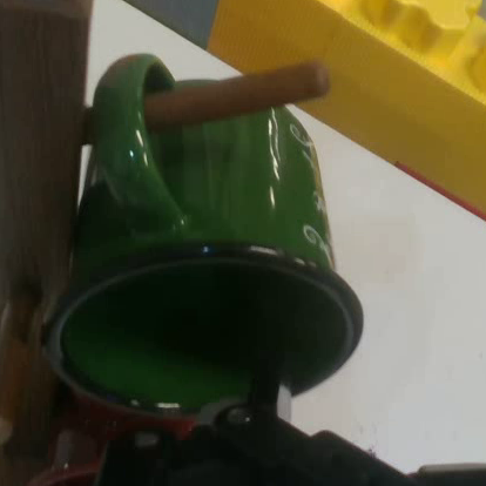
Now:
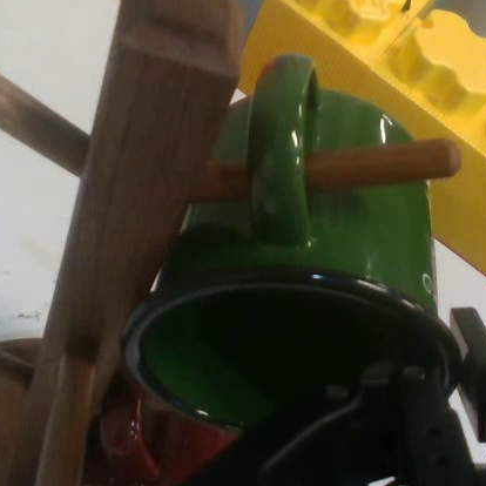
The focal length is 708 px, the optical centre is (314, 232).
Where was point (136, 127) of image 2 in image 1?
[8, 75]
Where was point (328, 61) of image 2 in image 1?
[300, 14]
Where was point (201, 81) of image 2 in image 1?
[54, 25]
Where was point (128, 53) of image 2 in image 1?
out of view
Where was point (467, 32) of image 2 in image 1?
out of view
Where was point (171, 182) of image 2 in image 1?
[57, 124]
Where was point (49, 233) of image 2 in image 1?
hidden
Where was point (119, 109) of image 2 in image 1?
out of view
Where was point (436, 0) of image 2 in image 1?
out of view
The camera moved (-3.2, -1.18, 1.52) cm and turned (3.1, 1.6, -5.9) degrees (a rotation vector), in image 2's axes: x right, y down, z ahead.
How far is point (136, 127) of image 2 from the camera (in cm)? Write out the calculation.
In image 1: (8, 75)
Lens distortion: small
With the camera's turn undone = (8, 75) rotated by (-3.1, -1.6, 5.9) degrees = (4, 82)
Parallax in x = 4 - 136 = -132 px
Pixels from centre = 4 - 314 = -310 px
Depth = (focal length · move right - pixels from centre · move ahead) / parallax = (708 · (-3.2) - (-310) · 1.52) / (-132) = (-2265.6 - (-471.2)) / (-132) = -1794.4 / (-132) = 13.6 cm
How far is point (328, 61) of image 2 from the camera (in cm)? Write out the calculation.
In image 1: (300, 14)
Lens distortion: small
With the camera's turn undone = (300, 14) rotated by (-3.1, -1.6, 5.9) degrees = (301, 54)
Parallax in x = 301 - 328 = -27 px
Pixels from centre = 301 - 314 = -13 px
Depth = (focal length · move right - pixels from centre · move ahead) / parallax = (708 · (-3.2) - (-13) · 1.52) / (-27) = (-2265.6 - (-19.76)) / (-27) = -2245.84 / (-27) = 83.2 cm
